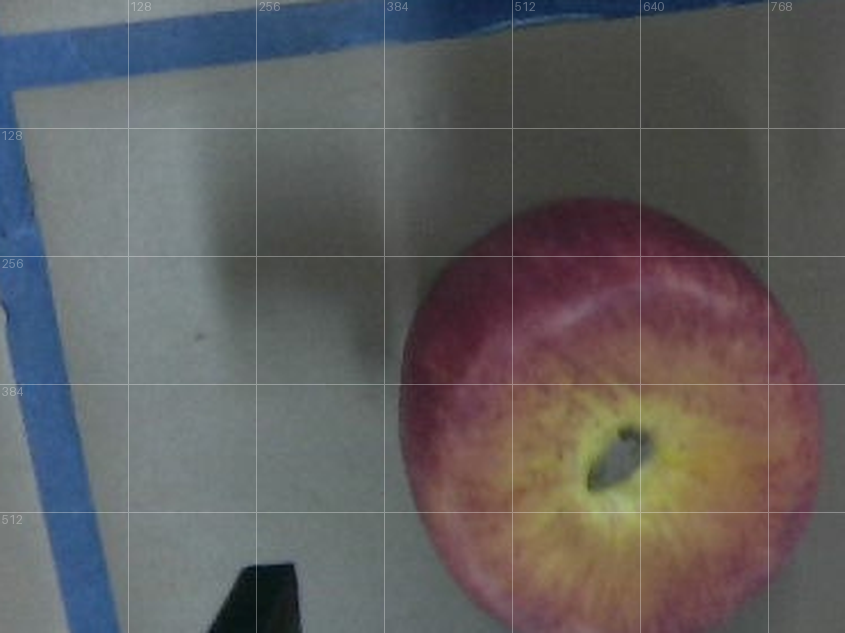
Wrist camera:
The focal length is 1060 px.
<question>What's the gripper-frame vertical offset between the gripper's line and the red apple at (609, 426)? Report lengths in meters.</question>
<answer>0.021 up</answer>
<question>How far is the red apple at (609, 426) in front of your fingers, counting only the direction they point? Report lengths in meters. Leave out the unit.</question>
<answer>0.011</answer>
